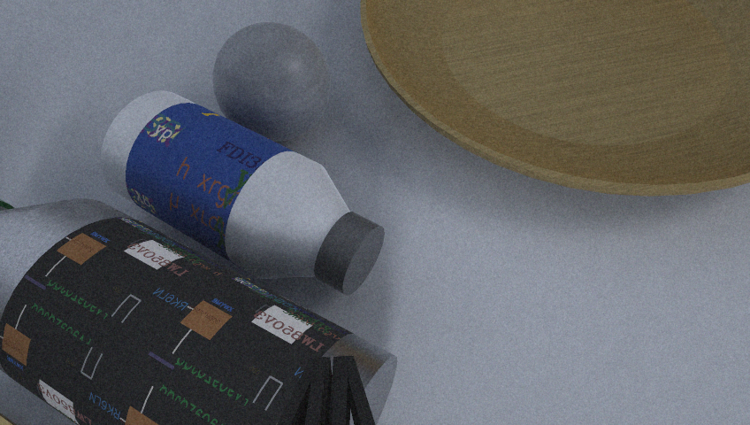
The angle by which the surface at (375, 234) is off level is 89 degrees.
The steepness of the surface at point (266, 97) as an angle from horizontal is 63 degrees.
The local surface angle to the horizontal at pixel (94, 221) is 36 degrees.
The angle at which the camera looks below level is 56 degrees.
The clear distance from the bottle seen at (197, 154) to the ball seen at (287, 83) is 0.004 m.
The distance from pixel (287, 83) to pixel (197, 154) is 0.055 m.
